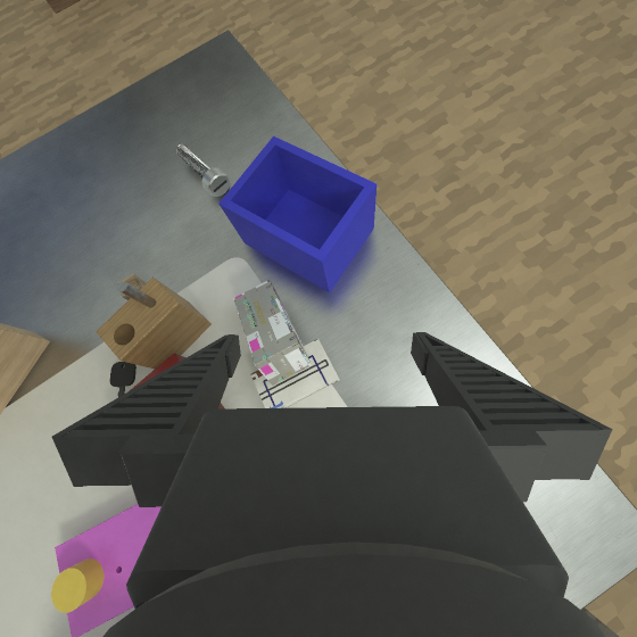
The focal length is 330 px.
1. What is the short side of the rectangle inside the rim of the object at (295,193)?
7.4 cm
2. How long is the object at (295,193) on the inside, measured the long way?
10.4 cm
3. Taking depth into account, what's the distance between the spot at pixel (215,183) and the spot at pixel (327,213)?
13.8 cm
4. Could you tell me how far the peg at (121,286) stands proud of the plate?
3.9 cm
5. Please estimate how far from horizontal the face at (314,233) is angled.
0 deg
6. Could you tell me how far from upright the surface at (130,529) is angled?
90 deg
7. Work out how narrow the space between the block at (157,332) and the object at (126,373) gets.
1.8 cm
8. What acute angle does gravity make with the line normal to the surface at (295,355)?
67 deg
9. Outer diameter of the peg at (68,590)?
3.0 cm
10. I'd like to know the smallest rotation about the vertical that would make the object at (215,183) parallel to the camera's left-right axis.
47 deg
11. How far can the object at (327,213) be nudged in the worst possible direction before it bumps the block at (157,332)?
9.3 cm
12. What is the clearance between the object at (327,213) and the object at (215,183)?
6.1 cm
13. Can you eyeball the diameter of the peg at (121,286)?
0.9 cm
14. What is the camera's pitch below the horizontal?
72 deg
